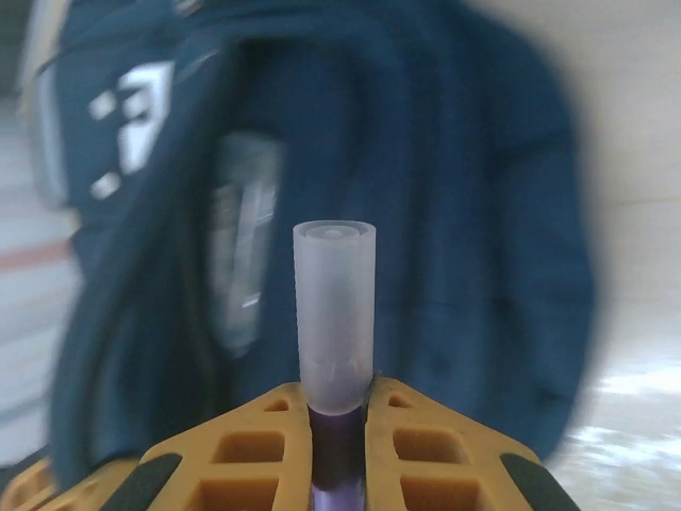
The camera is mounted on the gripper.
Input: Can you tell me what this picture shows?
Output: Yellow-orange gripper fingers hold a slim object with a translucent whitish top and a dark purple lower part, with a blurry dark blue bag behind it.
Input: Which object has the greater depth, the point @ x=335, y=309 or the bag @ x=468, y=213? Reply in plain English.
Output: The bag is farther.
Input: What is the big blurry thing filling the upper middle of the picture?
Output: It looks like a dark blue fabric bag.
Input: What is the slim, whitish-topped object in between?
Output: The two gripper fingers.
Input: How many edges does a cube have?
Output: A cube has twelve edges.
